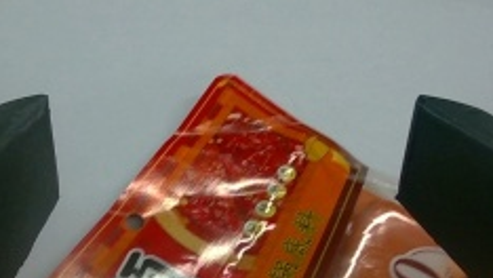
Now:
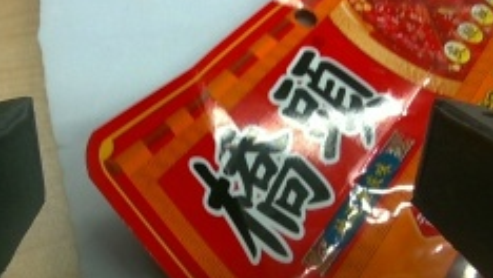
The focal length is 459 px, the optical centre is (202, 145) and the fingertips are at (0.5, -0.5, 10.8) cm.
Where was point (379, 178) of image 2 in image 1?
out of view
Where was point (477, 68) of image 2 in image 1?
[269, 240]
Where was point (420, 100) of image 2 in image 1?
out of view
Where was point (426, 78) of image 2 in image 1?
[228, 258]
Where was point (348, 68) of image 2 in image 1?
[166, 261]
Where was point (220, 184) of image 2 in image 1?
out of view
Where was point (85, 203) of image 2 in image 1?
out of view
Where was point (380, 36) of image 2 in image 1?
[193, 227]
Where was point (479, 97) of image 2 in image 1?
[268, 267]
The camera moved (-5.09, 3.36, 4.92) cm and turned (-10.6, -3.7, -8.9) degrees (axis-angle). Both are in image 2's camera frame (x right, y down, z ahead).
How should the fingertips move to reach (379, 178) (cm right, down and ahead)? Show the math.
Match in image 1: out of view, so can't triangulate
Depth by eye ~ 12.1 cm
Right of the camera = (x - centre x) * depth / focal length = (379 - 202) * 12.1 / 459 = 4.7 cm
Down from the camera = (y - centre y) * depth / focal length = (178 - 145) * 12.1 / 459 = 0.9 cm
Offset = (right, down, depth) - fingertips = (4.7, 0.9, 12.1) - (0.5, -0.5, 10.8) = (4.2, 1.4, 1.3) cm
If I closed now, would that point be between the fingertips? maybe
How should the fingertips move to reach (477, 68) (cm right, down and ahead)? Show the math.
Match in image 1: (269, 240)
Lens distortion: small
Without the rotation = (269, 240) rotated by (10.6, 3.7, 8.9) degrees = (289, 166)
Parallax in x = 289 - 477 = -188 px
Pixels from centre = 289 - 202 = 87 px
Depth = (focal length * move right - pixels from centre * move ahead) / parallax = (459 * (-5.09) - 87 * 4.92) / (-188) = (-2336.31 - 428.04) / (-188) = -2764.35 / (-188) = 14.7 cm
Right of the camera = (x - centre x) * depth / focal length = (477 - 202) * 14.7 / 459 = 8.8 cm
Down from the camera = (y - centre y) * depth / focal length = (68 - 145) * 14.7 / 459 = -2.5 cm
Offset = (right, down, depth) - fingertips = (8.8, -2.5, 14.7) - (0.5, -0.5, 10.8) = (8.3, -2.0, 3.9) cm
If I closed now, would that point be between the fingertips? no
